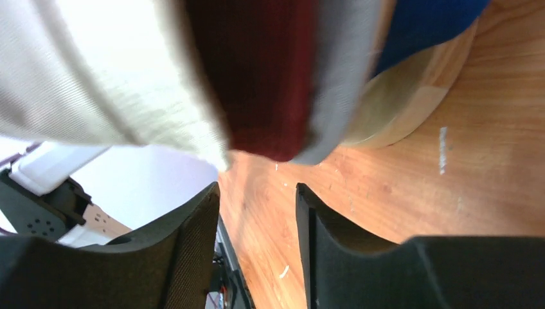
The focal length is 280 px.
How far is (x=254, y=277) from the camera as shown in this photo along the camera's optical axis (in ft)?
1.455

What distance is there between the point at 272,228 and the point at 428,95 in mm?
287

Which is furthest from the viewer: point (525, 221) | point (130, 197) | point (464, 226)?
point (130, 197)

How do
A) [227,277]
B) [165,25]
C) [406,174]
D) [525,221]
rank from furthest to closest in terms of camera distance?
1. [227,277]
2. [406,174]
3. [525,221]
4. [165,25]

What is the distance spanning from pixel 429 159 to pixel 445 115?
0.026m

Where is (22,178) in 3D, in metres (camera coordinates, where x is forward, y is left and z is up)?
(0.378, 0.341, -0.036)

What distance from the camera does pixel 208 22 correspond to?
0.077 m

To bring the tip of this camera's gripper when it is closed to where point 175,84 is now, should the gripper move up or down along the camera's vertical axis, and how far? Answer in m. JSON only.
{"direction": "up", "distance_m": 0.041}

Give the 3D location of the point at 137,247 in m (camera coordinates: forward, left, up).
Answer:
(0.062, 0.030, -0.021)

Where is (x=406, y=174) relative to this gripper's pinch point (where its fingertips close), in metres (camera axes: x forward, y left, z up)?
(0.025, -0.092, 0.006)

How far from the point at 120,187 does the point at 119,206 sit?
60mm

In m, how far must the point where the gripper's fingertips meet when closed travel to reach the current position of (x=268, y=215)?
0.266

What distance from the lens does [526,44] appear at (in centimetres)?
11.9

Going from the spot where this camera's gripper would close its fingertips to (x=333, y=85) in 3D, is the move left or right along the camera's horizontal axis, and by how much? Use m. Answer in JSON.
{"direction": "right", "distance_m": 0.026}

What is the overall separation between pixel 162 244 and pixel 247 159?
47.3cm

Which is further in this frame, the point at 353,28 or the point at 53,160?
the point at 53,160

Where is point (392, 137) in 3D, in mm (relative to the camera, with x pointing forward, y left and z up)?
(173, -77, 10)

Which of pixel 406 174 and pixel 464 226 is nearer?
pixel 464 226

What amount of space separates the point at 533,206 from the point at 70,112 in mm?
189

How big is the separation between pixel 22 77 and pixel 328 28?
0.360 ft

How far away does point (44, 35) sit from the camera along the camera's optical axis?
87 millimetres

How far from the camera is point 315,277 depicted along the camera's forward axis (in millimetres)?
65

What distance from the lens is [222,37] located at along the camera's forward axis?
0.262 feet

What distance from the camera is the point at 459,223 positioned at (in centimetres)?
14.0

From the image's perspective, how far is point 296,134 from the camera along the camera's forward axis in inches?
4.15

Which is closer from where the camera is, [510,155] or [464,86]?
[510,155]

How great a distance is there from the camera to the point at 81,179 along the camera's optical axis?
2.520 ft
